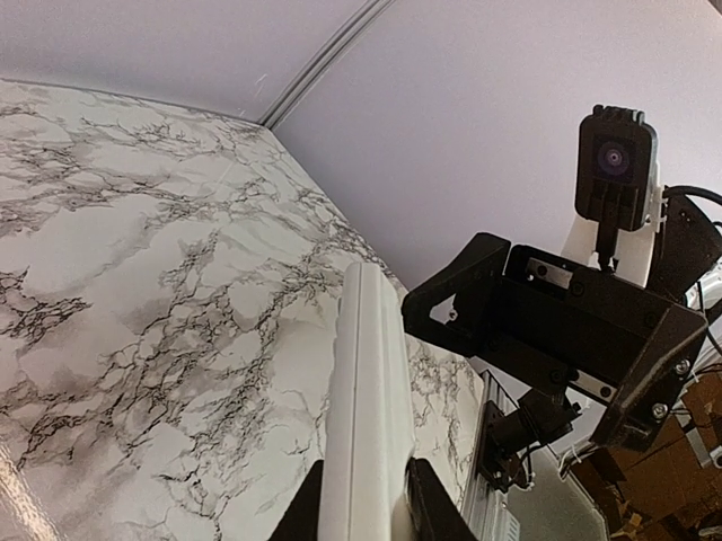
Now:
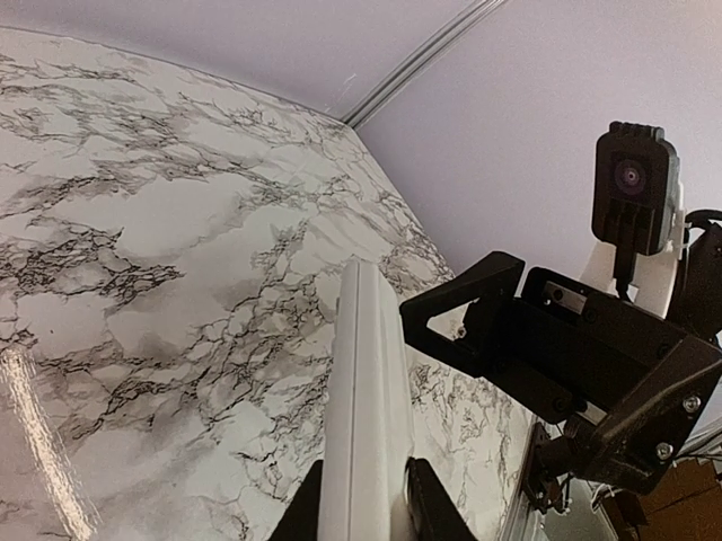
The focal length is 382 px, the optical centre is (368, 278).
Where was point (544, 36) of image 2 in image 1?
[455, 14]
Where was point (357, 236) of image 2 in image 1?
[273, 239]
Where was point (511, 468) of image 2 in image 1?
[463, 452]
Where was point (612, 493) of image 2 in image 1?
[578, 459]
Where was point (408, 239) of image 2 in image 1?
[332, 234]
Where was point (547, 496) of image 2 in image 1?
[506, 474]
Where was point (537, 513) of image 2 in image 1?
[497, 493]
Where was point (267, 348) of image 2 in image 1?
[181, 367]
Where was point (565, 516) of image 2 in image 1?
[530, 491]
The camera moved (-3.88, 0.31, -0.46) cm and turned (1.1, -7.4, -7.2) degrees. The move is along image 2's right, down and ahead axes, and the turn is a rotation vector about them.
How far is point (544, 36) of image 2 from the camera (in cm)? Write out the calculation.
Same point in image 1: (455, 14)
Lens distortion: too large to triangulate
Estimated depth ≈ 61.7 cm
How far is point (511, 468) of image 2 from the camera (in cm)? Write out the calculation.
Same point in image 1: (463, 452)
Lens distortion: too large to triangulate
Estimated depth ≈ 45.8 cm
